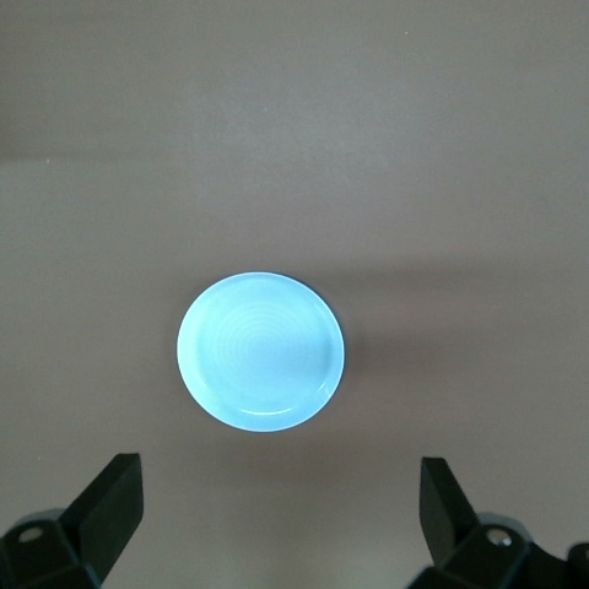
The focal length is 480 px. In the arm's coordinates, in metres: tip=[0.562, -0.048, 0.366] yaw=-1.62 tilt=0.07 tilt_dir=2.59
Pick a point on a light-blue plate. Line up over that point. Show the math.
Light-blue plate: at (260, 342)
Where the gripper would land: (314, 294)
Error right in the image ≈ -0.061 m
Error up in the image ≈ -0.055 m
Image right, in the arm's axes = (cos(yaw), sin(yaw)) = (cos(-1.62), sin(-1.62)) = (-0.049, -0.999)
Image up, in the arm's axes = (-sin(yaw), cos(yaw)) = (0.999, -0.049)
Move = error right × image right + error up × image up = -0.061 × (-0.049, -0.999) + (-0.055) × (0.999, -0.049) = (-0.052, 0.064) m
New position = tip + move = (0.562, -0.048) + (-0.052, 0.064) = (0.510, 0.016) m
Distance to move = √((-0.052)² + 0.064²) = 0.082 m
Lined up already (within 0.02 m)? 0.082 ≥ 0.02, so no
